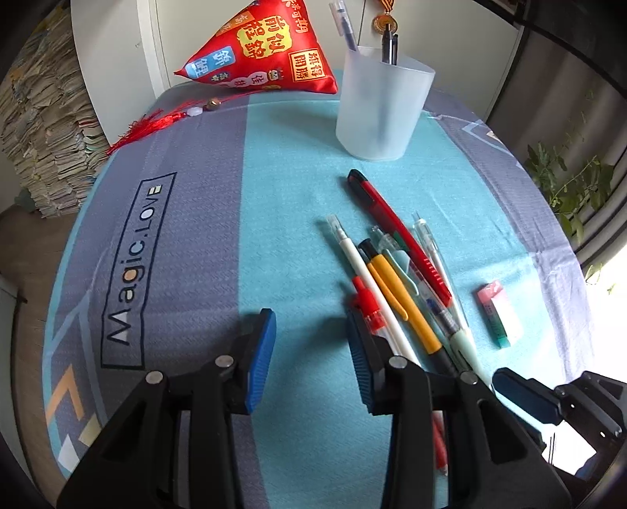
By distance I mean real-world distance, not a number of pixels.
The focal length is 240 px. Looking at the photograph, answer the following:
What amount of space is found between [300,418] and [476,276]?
0.496ft

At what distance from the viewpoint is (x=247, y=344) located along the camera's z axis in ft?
0.291

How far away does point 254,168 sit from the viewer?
18.6 cm

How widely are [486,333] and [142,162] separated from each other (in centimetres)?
33.8

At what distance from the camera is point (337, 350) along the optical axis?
12.0 cm

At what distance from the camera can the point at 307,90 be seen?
0.278m

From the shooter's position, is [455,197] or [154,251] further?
[455,197]

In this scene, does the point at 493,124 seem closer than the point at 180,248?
No

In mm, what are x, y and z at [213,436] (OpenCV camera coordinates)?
(-26, 46, 44)

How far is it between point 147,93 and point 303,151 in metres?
0.588

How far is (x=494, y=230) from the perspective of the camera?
0.579 feet

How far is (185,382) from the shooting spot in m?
0.066

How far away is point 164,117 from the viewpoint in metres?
0.218

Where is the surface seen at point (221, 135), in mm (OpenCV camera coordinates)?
(-96, -124, 212)

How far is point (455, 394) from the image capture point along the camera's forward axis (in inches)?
2.37

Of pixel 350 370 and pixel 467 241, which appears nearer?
pixel 350 370

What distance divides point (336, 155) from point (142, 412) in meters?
0.221
